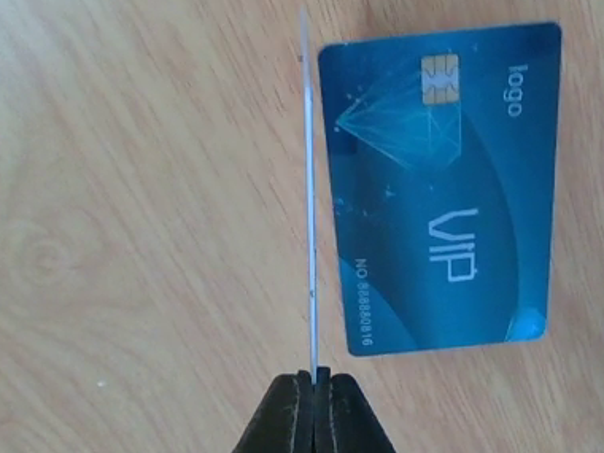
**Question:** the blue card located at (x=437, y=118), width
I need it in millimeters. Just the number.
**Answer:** 53

